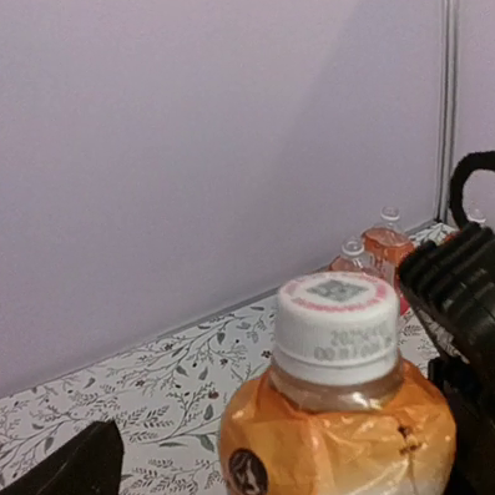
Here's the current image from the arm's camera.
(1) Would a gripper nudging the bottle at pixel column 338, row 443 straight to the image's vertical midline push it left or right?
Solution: left
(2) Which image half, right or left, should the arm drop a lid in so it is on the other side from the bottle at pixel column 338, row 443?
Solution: left
